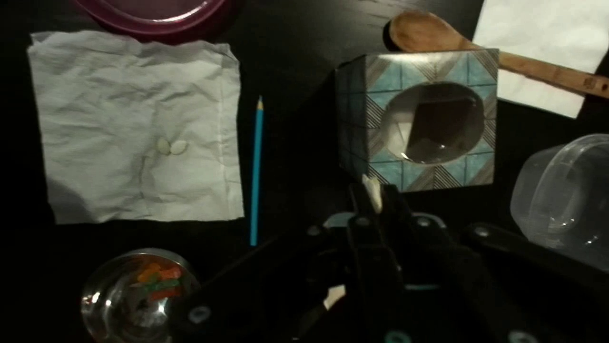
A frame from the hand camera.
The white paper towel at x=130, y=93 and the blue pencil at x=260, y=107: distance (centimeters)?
13.7 centimeters
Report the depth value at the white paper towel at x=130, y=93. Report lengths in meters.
0.368 meters
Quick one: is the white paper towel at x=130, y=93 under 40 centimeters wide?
yes
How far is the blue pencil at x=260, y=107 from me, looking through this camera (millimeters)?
387 millimeters
